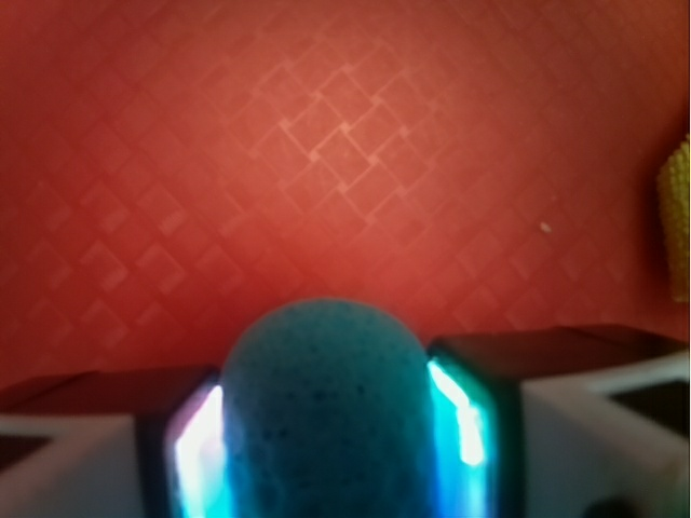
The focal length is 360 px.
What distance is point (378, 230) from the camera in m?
0.073

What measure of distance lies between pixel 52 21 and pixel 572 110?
0.114m

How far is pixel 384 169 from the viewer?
0.237 ft

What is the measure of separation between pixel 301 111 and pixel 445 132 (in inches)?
1.17

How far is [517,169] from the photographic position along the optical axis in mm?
74

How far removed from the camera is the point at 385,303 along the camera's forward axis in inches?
2.90

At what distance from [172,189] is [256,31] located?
0.118 feet

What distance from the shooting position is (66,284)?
0.069 metres

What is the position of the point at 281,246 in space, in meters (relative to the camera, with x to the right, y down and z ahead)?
(-0.009, -0.004, 0.072)

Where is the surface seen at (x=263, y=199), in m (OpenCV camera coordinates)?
(-0.013, -0.013, 0.071)

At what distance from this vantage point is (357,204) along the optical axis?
7.2 centimetres

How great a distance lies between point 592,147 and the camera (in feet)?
0.246

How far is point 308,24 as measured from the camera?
7.0cm
